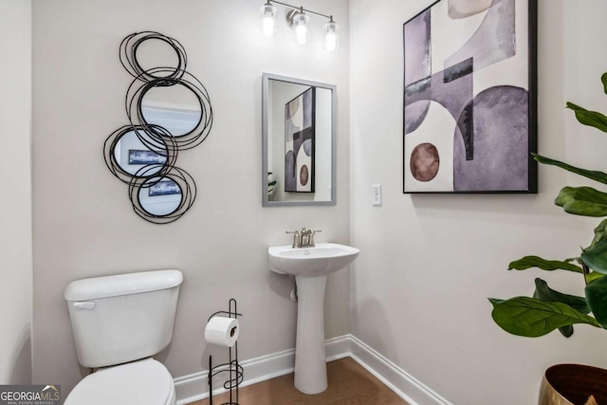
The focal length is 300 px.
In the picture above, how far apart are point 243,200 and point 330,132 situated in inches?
30.0

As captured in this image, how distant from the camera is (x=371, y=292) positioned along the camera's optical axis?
1.95 metres

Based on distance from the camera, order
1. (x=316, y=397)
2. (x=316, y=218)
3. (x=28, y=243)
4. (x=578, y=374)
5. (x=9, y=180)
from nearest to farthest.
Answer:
1. (x=578, y=374)
2. (x=9, y=180)
3. (x=28, y=243)
4. (x=316, y=397)
5. (x=316, y=218)

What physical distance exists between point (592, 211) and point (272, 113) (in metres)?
1.59

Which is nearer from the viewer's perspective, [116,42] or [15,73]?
[15,73]

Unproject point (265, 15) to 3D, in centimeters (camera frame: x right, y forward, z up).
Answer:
(-22, 171, 106)

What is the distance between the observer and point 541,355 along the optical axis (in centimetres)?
109

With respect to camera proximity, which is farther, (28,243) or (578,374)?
(28,243)

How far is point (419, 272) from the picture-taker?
1.59 m

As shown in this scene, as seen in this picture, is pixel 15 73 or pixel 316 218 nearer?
pixel 15 73

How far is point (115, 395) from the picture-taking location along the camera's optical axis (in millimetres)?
1071

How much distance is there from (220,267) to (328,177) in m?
0.91

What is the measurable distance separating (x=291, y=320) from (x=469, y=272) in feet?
3.69

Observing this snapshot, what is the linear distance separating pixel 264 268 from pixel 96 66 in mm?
1390

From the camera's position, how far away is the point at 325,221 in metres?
2.07

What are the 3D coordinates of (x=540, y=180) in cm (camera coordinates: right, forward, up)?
(84, 107, 8)

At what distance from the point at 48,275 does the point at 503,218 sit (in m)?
2.02

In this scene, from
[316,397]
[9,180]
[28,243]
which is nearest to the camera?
[9,180]

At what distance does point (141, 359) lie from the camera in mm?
1427

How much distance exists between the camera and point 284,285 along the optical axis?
6.36ft

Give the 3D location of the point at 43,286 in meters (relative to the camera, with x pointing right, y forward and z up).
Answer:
(-1.22, 1.41, -0.39)

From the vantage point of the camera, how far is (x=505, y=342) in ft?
3.93

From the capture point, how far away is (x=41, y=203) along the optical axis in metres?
1.40
